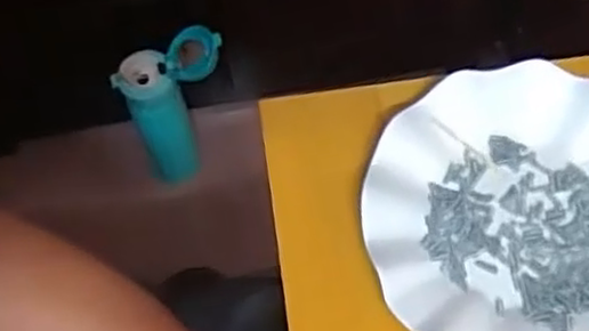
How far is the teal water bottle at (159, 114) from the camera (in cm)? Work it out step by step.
Endpoints: (179, 31), (179, 184)
Actual size ≈ 17.8 cm
Size in pixels = 184 - 31 = 153 px
Focal length ≈ 790 px
Depth = focal length · actual size / size in pixels = 790 · 17.8 / 153 = 91.9 cm
